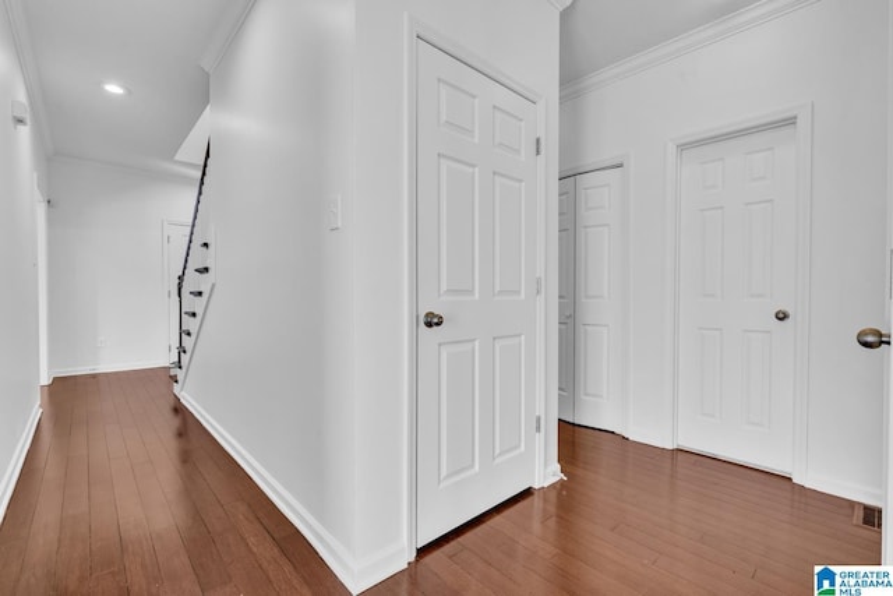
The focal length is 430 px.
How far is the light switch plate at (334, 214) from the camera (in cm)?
159.9
